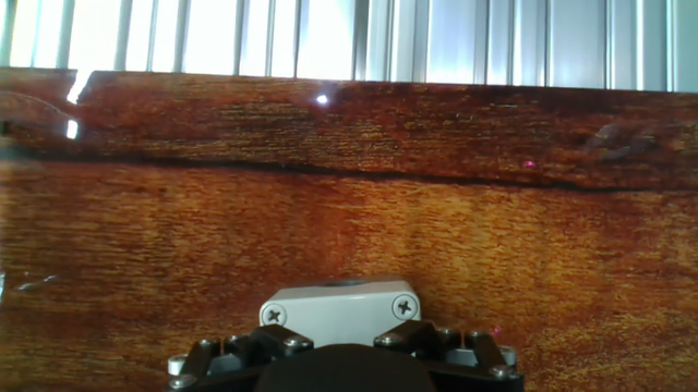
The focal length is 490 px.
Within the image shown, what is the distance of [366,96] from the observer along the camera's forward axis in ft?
1.041

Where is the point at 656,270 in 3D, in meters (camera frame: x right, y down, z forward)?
(0.185, 0.048, 0.302)

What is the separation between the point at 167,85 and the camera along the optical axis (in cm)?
32.1

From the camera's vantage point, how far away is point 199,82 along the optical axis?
321mm

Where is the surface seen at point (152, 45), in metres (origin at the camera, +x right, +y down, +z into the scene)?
(-0.132, -0.096, 0.326)

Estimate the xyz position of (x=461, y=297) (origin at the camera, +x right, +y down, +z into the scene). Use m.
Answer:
(0.067, 0.065, 0.303)

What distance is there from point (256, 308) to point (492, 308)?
14.5 cm

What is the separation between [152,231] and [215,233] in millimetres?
40

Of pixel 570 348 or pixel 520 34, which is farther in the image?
pixel 520 34

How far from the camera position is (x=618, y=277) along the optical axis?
0.302 m

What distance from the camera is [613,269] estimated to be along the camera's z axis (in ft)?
0.993

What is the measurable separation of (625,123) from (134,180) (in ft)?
1.025

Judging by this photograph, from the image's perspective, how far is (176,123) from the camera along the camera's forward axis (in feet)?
1.044

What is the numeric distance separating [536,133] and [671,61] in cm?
10.0

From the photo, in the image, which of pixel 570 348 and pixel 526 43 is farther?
pixel 526 43

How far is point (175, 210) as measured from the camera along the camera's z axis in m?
0.312

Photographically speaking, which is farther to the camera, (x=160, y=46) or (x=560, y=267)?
(x=160, y=46)

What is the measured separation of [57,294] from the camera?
0.309 meters

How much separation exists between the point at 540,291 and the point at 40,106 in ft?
1.111

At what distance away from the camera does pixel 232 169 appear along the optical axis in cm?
31.4

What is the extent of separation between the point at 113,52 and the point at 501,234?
0.276m
